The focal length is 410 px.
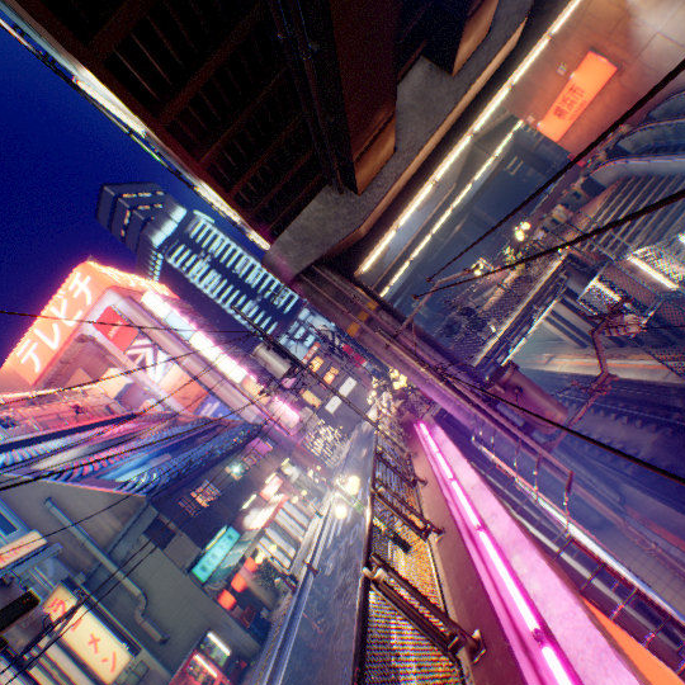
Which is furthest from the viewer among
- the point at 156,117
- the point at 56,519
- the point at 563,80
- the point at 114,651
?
the point at 563,80

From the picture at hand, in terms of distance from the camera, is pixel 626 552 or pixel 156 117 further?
pixel 626 552

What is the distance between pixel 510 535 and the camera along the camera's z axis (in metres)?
6.35

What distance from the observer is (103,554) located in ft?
54.6

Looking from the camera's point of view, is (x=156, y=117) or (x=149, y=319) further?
(x=149, y=319)

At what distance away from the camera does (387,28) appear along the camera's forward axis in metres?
8.75

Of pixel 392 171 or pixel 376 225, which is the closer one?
pixel 392 171

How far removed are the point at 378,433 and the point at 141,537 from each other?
1209 cm

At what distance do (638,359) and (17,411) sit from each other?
36.2 meters

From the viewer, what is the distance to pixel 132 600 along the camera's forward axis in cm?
1674

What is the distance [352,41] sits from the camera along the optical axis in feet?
26.1

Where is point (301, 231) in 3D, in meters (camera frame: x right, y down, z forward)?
(-1.57, -4.17, 15.04)

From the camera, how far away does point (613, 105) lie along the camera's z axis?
2068 cm

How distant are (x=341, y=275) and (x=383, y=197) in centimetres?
326

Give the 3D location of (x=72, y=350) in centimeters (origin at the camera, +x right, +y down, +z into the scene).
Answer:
(-2574, 73, 3799)

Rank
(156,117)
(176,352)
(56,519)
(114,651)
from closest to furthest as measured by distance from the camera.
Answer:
(156,117)
(114,651)
(56,519)
(176,352)

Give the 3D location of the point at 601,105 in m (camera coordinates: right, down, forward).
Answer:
(13.36, -12.27, 21.11)

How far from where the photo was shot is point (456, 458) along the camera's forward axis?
11.0 meters

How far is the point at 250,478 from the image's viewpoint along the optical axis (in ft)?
79.9

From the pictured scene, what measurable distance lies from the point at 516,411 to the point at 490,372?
463 inches

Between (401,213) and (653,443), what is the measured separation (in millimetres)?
13850

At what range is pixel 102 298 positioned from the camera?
132 ft

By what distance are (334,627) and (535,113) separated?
28021 millimetres
